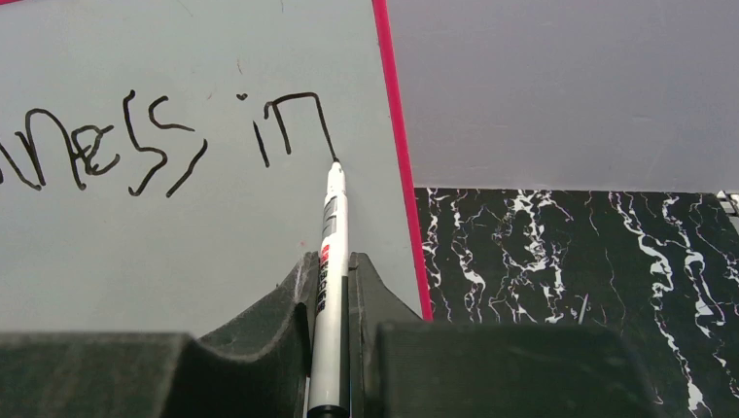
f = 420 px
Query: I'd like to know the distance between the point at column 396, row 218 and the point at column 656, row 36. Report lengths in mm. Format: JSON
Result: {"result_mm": 466}
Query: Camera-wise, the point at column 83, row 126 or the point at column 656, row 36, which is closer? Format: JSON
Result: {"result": "point at column 83, row 126"}
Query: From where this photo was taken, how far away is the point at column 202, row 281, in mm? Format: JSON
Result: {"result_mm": 231}
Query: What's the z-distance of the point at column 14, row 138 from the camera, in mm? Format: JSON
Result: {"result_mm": 191}
